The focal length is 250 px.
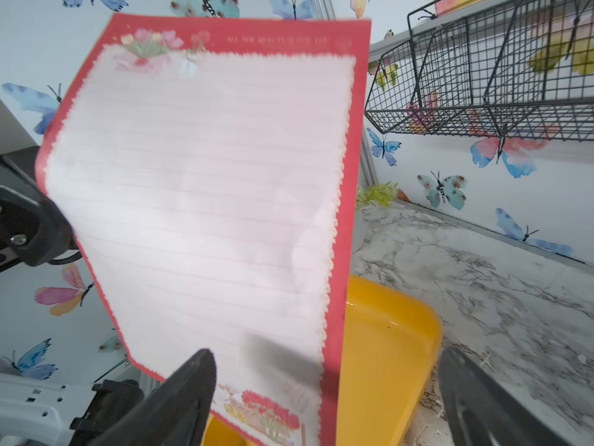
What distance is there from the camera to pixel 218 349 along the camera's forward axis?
13.3cm

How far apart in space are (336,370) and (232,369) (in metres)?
0.06

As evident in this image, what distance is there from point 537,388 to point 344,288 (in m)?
0.40

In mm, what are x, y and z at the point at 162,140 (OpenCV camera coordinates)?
(-58, -34, 115)

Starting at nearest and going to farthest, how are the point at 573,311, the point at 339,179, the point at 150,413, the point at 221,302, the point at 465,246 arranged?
the point at 150,413 < the point at 339,179 < the point at 221,302 < the point at 573,311 < the point at 465,246

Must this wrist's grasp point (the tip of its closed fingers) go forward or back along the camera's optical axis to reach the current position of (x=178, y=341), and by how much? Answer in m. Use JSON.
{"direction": "forward", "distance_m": 0.053}

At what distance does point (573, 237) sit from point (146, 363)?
1.943 feet

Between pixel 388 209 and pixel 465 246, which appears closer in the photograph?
pixel 465 246

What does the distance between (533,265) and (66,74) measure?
958 mm

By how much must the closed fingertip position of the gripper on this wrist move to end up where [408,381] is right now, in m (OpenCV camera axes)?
(0.161, 0.174, 0.270)

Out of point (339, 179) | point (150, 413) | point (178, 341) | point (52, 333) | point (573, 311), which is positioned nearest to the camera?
point (150, 413)

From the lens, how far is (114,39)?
14.3cm

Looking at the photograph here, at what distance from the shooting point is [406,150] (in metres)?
0.62

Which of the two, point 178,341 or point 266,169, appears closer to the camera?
point 266,169

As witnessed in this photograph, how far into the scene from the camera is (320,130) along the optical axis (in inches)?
3.82

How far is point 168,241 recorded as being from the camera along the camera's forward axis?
0.378ft

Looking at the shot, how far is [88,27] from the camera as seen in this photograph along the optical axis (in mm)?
531

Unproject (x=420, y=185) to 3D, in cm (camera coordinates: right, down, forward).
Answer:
(33.1, -9.4, 63.7)

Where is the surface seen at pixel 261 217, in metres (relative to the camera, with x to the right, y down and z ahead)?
(-0.013, -0.002, 0.098)

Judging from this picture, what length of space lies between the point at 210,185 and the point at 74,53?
2.157 ft

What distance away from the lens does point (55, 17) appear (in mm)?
511

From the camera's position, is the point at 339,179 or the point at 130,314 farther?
the point at 130,314

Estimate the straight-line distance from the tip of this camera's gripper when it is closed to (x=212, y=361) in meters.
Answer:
0.04

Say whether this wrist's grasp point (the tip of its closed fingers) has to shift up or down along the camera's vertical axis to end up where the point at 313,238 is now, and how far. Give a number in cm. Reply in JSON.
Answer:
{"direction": "up", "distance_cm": 4.5}

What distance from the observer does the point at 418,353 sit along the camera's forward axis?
0.39 m

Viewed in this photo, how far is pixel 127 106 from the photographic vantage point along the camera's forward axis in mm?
125

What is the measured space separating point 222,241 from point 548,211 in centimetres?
53.8
